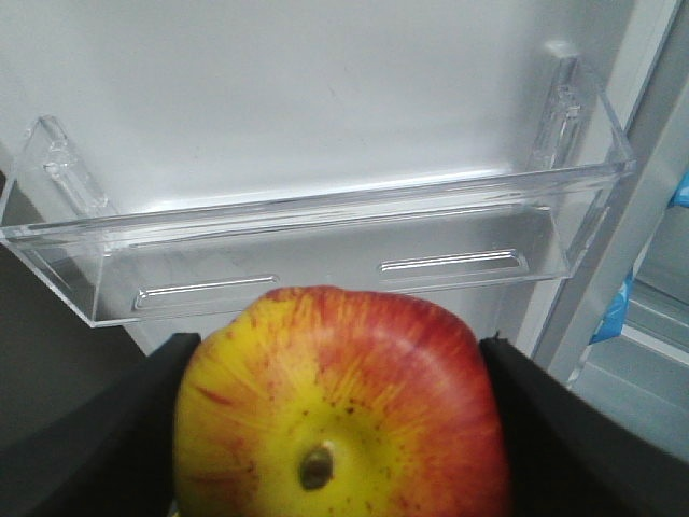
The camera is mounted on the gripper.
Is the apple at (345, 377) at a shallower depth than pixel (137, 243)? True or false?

true

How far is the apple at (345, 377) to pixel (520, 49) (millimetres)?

249 mm

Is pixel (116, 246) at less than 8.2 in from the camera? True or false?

false

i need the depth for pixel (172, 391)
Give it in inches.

3.8 in

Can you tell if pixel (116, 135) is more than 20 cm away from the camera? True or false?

true

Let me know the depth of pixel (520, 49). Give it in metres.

0.283 m

